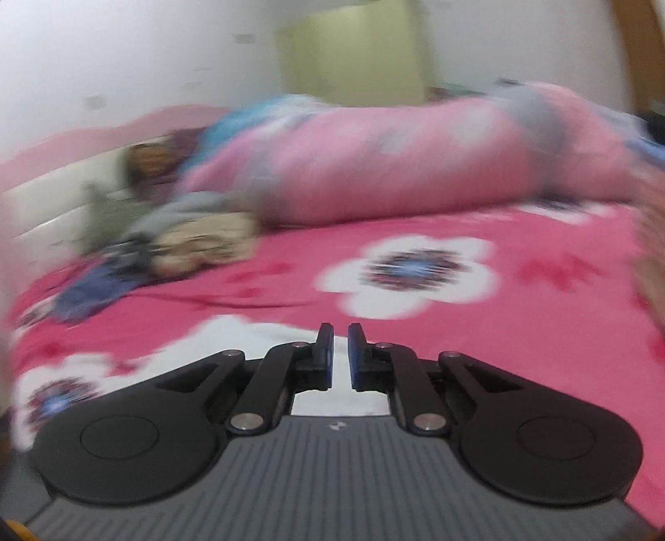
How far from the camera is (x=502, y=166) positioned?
0.52 m

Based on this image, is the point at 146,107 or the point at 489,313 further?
the point at 146,107

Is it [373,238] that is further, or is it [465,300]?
[373,238]

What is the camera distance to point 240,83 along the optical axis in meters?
1.86

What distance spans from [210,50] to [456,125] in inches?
73.82

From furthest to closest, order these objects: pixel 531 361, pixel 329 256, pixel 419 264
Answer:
pixel 329 256 > pixel 419 264 > pixel 531 361

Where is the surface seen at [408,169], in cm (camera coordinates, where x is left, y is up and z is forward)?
(-13.0, 17.2, 56.6)

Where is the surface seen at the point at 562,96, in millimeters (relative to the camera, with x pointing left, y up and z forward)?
(-490, 360, 478)

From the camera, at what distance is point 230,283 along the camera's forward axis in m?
0.51

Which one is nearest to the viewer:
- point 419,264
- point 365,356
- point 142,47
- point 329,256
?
point 365,356

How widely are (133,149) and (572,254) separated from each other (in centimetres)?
154.9

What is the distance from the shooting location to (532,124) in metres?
0.49

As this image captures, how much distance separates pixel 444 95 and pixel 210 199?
79.30 inches

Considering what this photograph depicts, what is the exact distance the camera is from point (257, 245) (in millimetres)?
658

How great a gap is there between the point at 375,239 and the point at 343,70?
206.3 centimetres

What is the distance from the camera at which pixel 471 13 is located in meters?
1.70

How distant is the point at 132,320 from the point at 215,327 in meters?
0.26

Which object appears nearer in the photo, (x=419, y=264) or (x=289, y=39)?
(x=419, y=264)

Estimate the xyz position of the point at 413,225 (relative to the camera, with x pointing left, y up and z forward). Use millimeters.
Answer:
(-136, 63, 561)

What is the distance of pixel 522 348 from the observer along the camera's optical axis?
23.9 cm

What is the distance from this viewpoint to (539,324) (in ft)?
0.86

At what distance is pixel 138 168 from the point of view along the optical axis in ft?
3.63

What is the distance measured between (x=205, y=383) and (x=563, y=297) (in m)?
0.36
